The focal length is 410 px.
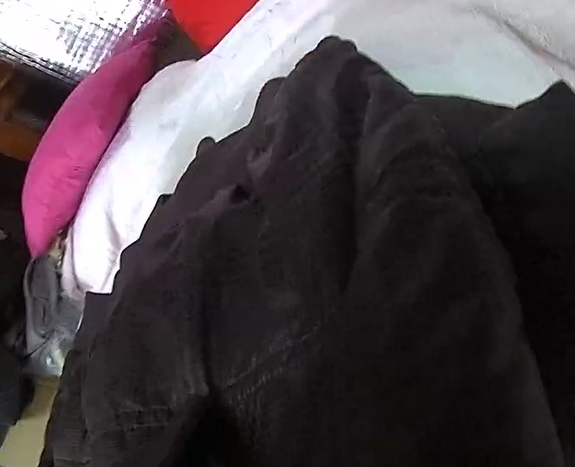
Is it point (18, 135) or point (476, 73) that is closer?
point (476, 73)

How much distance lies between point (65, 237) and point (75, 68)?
520 millimetres

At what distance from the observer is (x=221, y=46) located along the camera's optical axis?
0.562 meters

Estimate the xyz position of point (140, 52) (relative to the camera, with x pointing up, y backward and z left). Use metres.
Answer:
(0.400, -0.790, 0.322)

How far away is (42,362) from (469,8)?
93.4 cm

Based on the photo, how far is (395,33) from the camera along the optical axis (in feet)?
0.709

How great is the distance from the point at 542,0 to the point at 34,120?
3.886 feet

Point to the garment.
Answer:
[355, 288]

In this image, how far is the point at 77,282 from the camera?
80.3 centimetres

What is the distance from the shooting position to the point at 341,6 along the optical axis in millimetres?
289

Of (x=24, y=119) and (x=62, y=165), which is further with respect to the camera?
(x=24, y=119)

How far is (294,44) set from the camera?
332 millimetres

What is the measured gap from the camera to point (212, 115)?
17.11 inches

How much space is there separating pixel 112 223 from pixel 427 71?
2.059 ft

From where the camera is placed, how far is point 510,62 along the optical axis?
0.479 feet

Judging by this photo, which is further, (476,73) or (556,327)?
(476,73)

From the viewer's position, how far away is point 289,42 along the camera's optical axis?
343 mm

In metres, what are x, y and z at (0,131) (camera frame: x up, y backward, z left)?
(0.299, -0.875, 0.768)
